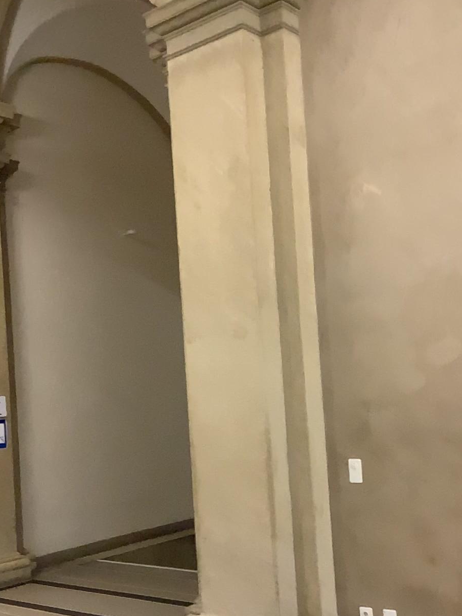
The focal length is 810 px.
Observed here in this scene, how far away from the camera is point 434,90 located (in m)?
4.67

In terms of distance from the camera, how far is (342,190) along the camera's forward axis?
504cm

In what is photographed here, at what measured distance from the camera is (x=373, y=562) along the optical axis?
4.80 m

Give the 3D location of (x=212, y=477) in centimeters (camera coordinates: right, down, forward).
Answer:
(-11, 104, 492)

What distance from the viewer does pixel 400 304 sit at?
187 inches

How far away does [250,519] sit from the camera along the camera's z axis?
4.91 metres

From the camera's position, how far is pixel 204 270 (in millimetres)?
4984

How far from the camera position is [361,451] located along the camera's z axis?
16.0ft

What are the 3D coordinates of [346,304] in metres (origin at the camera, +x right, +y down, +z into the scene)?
(0.71, -0.02, 4.98)

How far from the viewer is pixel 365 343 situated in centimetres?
488

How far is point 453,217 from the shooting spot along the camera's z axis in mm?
4569

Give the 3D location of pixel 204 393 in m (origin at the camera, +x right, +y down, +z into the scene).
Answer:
(-0.16, 0.52, 4.90)
